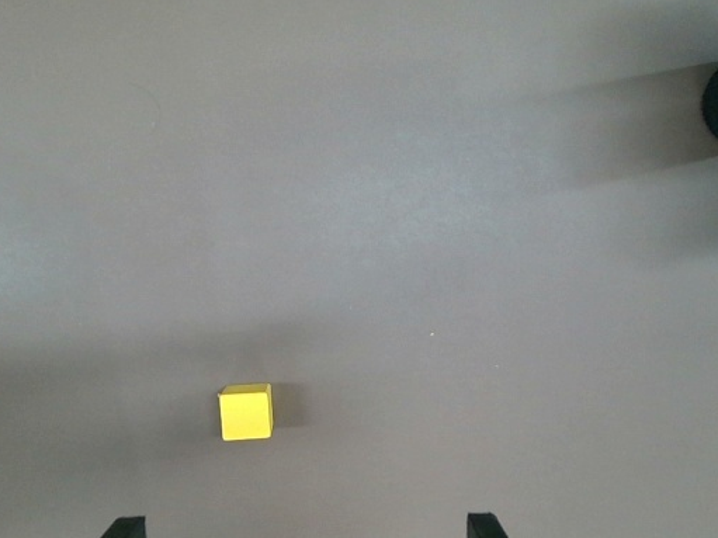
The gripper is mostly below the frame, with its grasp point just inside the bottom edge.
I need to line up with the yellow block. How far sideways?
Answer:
left by 8.5 centimetres
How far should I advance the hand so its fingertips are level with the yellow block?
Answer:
39.5 centimetres
